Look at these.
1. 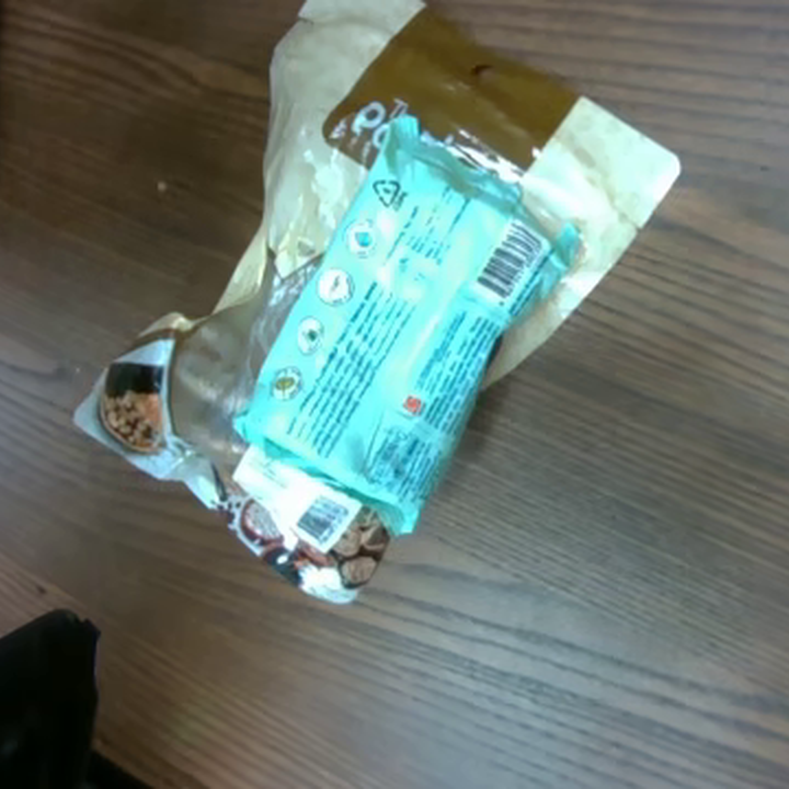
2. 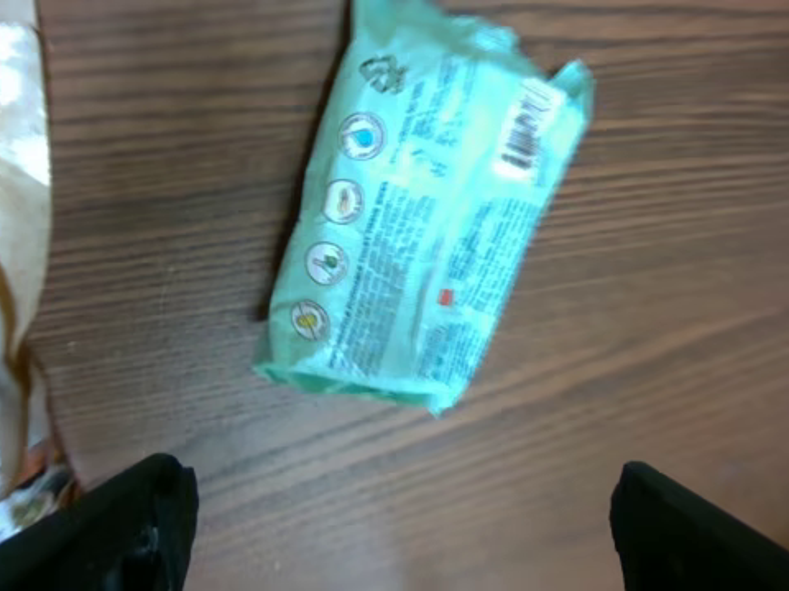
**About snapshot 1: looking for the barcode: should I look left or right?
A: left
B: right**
B

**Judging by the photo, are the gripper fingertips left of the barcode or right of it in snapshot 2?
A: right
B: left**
B

